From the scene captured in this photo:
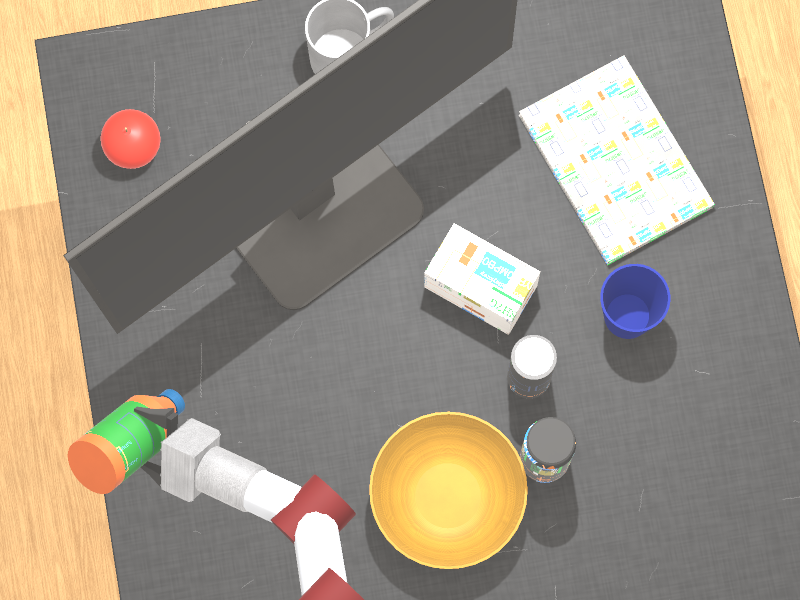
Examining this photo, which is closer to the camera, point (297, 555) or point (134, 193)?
point (297, 555)

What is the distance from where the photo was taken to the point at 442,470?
2.614m

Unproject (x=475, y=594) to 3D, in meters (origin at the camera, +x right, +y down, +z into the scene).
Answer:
(0.090, 0.352, 2.585)

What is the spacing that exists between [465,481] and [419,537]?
0.089 meters

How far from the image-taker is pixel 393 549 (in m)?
2.598

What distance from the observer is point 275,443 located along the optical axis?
262.8 centimetres

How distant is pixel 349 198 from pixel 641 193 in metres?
0.361

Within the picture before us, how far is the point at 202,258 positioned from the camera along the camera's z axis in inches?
98.29

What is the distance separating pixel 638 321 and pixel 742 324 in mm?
128

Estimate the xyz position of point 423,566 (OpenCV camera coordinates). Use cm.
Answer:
(2.8, 31.9, 259.3)

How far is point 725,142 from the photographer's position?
2705mm

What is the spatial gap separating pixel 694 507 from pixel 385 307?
0.447 m

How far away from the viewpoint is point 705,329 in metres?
2.653

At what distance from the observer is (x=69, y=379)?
340.9cm

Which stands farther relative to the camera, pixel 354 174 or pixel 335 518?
pixel 354 174

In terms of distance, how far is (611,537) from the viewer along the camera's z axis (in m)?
2.598
